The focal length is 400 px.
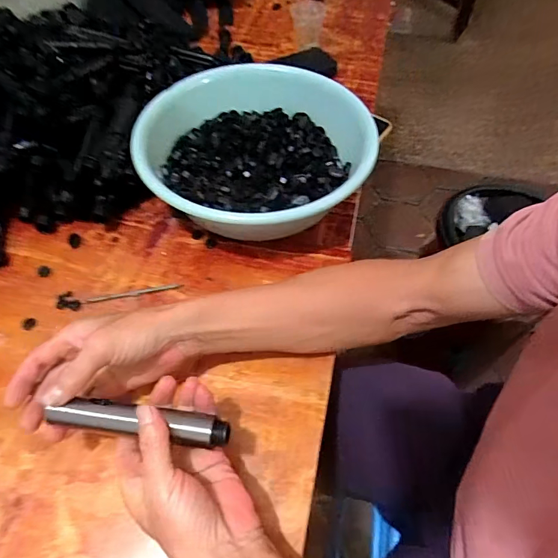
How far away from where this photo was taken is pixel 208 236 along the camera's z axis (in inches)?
20.76

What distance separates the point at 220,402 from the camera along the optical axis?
41.4 cm

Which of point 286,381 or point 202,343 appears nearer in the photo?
point 202,343

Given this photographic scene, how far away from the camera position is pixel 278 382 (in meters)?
0.424

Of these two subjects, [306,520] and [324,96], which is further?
[324,96]

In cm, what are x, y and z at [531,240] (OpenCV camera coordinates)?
(18.8, -2.9, 30.1)

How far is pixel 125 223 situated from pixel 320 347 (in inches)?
12.47

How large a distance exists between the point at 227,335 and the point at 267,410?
9.1cm

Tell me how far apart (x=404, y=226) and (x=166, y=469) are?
1.246m

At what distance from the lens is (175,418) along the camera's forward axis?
0.326 metres

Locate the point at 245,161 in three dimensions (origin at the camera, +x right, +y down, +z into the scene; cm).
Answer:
(-4.9, -16.9, 58.3)

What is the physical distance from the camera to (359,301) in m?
0.406

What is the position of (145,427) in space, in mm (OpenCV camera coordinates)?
(-101, 112, 306)

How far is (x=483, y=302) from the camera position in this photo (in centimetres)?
33.4

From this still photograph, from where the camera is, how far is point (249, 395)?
1.365ft

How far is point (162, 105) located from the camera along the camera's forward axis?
54.7 cm

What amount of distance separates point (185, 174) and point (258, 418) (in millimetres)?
320

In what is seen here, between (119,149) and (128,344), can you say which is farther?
(119,149)

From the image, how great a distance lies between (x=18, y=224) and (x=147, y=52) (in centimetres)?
31.7

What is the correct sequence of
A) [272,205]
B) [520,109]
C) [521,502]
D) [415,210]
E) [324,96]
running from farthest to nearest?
[520,109], [415,210], [324,96], [272,205], [521,502]

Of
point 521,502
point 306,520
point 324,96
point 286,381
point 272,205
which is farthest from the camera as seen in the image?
point 324,96

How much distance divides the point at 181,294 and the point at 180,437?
0.204 metres

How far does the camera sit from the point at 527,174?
61.27 inches
